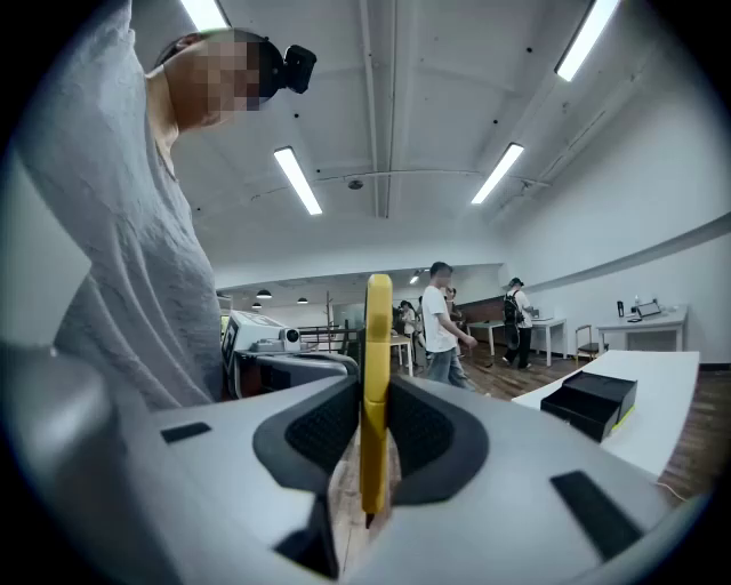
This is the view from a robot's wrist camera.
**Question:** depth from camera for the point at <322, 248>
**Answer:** Depth: 359.4 cm.

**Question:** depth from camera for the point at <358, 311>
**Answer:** Depth: 538.2 cm.

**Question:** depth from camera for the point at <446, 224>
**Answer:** Depth: 348.0 cm.

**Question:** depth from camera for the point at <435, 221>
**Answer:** Depth: 350.7 cm.

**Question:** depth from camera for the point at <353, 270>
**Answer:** Depth: 349.6 cm.

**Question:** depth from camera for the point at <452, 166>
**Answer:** Depth: 230.8 cm.

